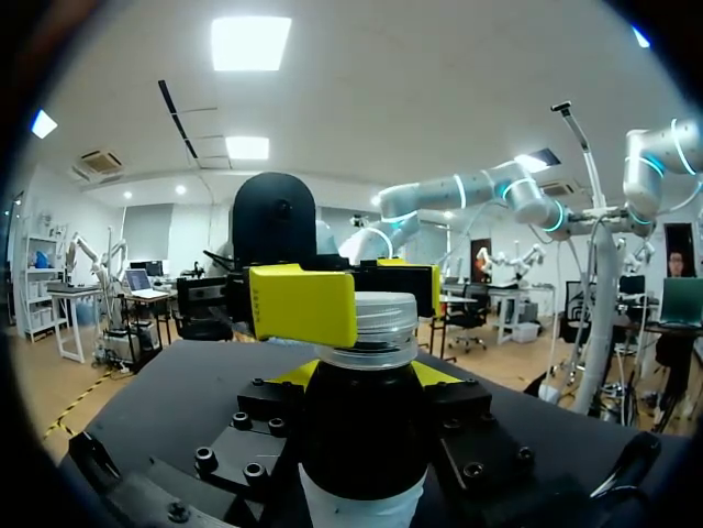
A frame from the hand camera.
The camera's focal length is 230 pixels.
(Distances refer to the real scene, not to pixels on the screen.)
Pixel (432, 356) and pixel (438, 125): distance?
The straight-line distance between pixel (432, 356) and pixel (438, 125) is 2.23 m.
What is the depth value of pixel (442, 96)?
The depth of pixel (442, 96) is 1.43 m.
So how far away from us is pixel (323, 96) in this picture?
The range from the camera to pixel (323, 96) is 1.50 m.
